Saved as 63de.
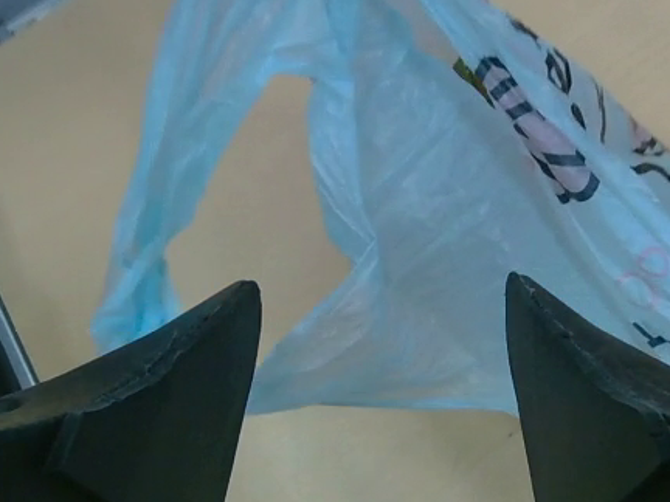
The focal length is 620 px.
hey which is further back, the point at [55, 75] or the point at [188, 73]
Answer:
point at [55, 75]
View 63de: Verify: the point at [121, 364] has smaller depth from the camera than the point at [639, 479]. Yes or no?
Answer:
No.
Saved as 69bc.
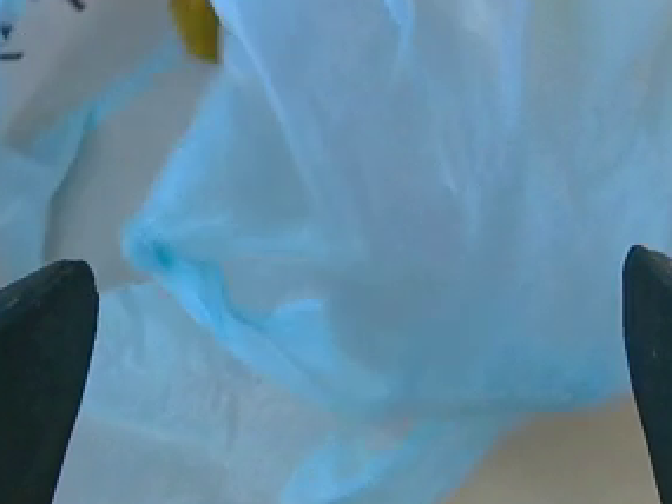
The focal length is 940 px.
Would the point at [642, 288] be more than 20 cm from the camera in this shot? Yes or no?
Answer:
No.
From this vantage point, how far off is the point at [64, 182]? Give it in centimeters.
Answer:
40.6
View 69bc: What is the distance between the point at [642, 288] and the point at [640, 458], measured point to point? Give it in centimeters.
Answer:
19.1
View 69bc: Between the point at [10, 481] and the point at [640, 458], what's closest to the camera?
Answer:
point at [10, 481]
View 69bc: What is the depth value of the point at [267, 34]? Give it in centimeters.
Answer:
22.1
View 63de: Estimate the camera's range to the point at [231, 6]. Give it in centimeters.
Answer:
17.3
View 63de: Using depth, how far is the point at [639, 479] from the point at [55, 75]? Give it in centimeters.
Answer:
56.9
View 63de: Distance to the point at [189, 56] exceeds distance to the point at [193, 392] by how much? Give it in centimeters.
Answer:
6.6
